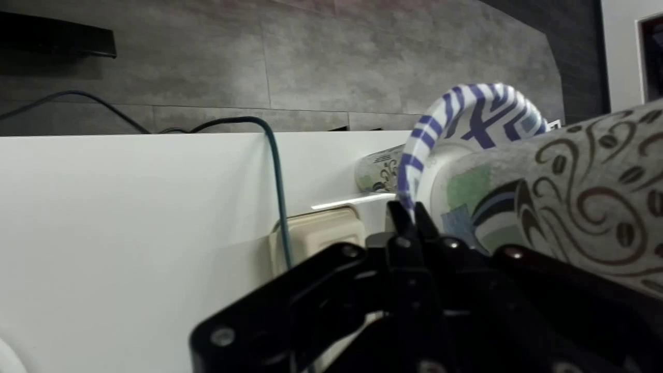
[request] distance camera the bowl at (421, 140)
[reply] Around 6.7 inches.
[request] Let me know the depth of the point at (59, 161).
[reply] Around 13.5 inches.
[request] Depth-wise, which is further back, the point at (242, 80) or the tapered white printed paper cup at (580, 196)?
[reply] The point at (242, 80).
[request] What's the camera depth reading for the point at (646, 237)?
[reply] Around 4.8 inches.
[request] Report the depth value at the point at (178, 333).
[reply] Around 15.8 inches.
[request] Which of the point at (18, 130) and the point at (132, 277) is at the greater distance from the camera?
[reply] The point at (18, 130).
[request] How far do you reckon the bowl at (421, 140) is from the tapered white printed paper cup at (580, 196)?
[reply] Around 2.5 inches.
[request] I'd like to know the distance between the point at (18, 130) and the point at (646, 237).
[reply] Around 51.0 inches.
